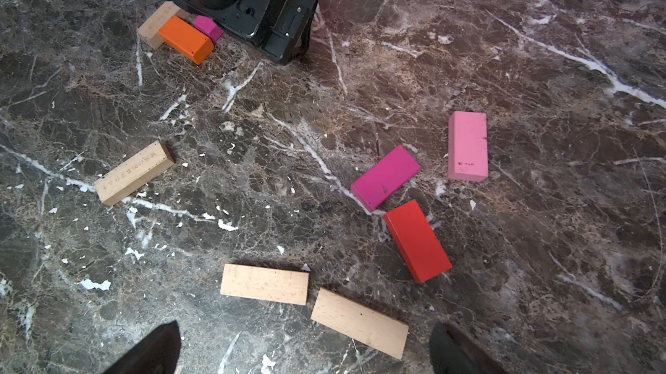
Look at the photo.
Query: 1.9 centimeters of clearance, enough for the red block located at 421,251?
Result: No
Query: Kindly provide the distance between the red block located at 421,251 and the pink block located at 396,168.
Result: Around 7.2 centimeters, point to point.
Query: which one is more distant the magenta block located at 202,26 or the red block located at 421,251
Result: My answer is the magenta block.
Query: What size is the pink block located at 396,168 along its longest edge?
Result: 6.3 centimeters.
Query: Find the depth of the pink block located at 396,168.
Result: It's about 23.9 centimeters away.
